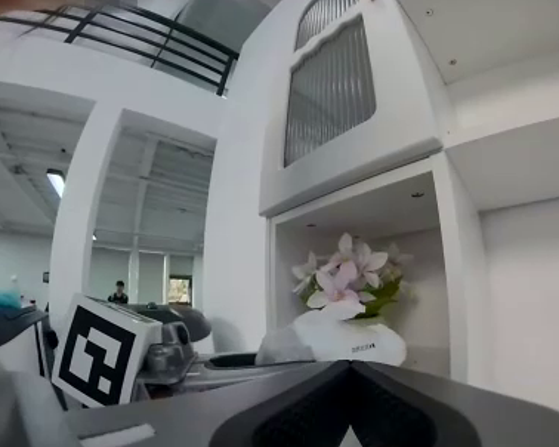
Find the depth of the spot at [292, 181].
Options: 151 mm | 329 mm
329 mm

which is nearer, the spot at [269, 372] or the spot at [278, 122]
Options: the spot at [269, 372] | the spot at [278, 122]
the spot at [269, 372]

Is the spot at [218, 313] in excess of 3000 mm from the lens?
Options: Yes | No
No

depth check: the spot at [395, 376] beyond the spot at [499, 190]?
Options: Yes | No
No

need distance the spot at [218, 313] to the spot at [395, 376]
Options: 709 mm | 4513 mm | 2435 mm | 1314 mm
1314 mm

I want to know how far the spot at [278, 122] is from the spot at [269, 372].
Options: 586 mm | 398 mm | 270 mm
398 mm

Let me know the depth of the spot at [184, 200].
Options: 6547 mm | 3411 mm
3411 mm

